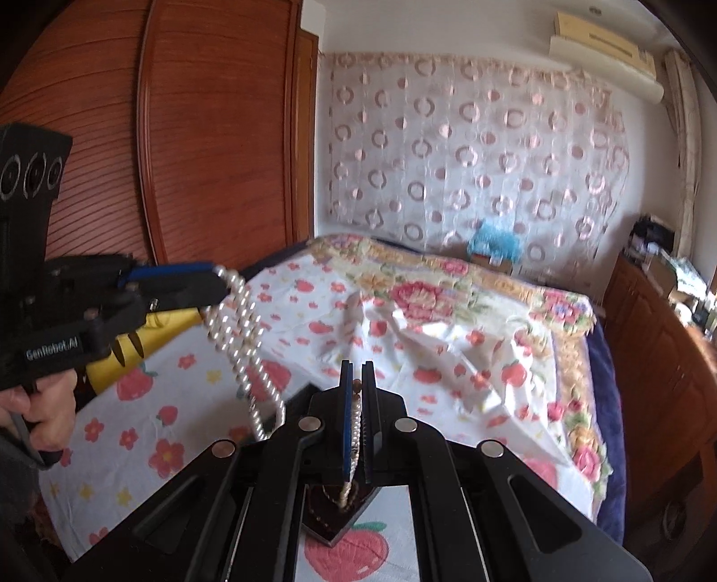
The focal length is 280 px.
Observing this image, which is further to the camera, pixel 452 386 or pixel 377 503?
pixel 452 386

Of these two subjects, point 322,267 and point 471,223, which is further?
point 471,223

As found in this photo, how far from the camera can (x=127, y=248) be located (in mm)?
645

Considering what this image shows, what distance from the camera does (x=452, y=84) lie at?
4.371ft

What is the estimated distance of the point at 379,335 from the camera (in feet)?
2.80

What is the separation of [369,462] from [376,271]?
1.18 m

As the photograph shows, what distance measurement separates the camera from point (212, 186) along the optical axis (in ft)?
2.79

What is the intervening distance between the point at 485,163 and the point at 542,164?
0.41 meters

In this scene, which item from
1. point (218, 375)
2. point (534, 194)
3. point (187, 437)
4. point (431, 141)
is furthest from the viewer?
point (431, 141)

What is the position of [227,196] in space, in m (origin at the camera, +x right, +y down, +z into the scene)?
(-0.500, -0.410, 0.930)

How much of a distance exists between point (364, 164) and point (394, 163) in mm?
242

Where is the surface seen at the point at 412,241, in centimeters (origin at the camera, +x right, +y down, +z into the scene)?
(42.5, -46.9, 206.2)

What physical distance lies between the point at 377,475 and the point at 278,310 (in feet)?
2.76

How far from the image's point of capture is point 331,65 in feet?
5.16

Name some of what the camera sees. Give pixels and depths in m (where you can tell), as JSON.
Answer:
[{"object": "pearls", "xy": [244, 344]}, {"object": "thin beaded necklace", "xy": [356, 421]}, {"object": "box", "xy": [334, 528]}, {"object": "wooden wardrobe", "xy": [201, 134], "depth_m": 0.712}]

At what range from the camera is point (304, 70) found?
1508 millimetres

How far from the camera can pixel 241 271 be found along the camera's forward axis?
1097mm

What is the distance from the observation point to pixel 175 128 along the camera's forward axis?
24.15 inches
